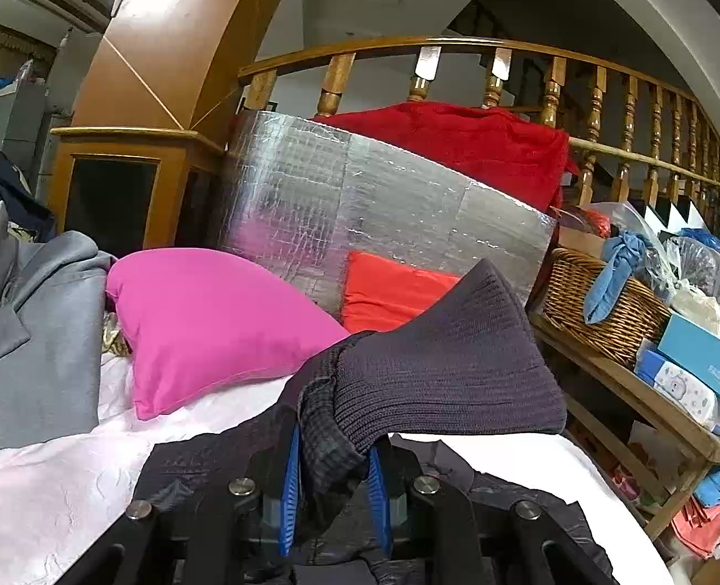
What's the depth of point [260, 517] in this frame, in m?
0.063

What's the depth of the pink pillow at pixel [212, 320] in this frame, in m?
0.420

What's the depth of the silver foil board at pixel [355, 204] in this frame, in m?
0.956

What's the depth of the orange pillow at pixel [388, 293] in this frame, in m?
0.945

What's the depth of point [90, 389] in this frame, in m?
0.360

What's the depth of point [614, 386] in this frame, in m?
0.673

